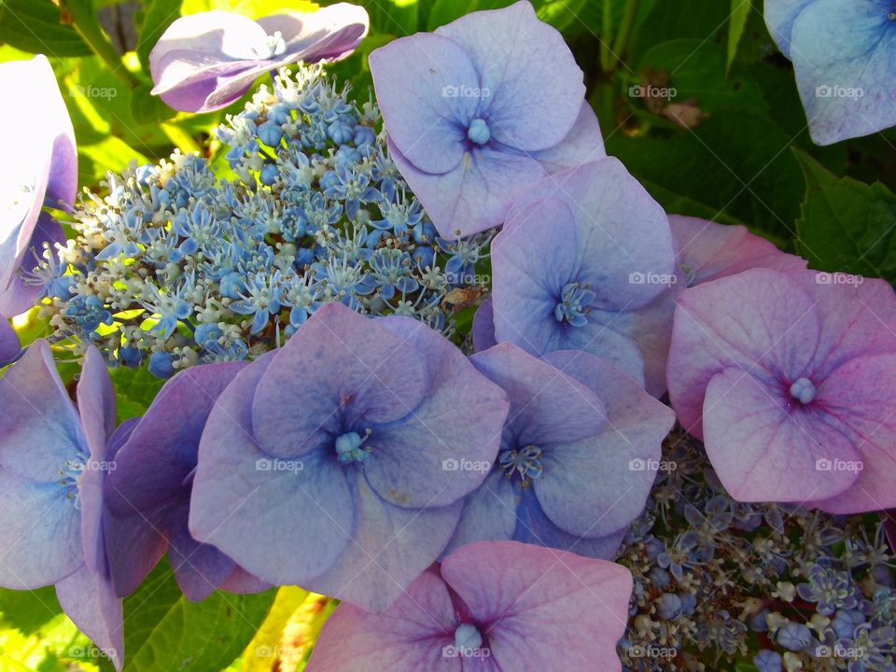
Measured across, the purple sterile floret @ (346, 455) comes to 5.0 centimetres.
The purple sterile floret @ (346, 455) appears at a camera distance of 21.4 centimetres.
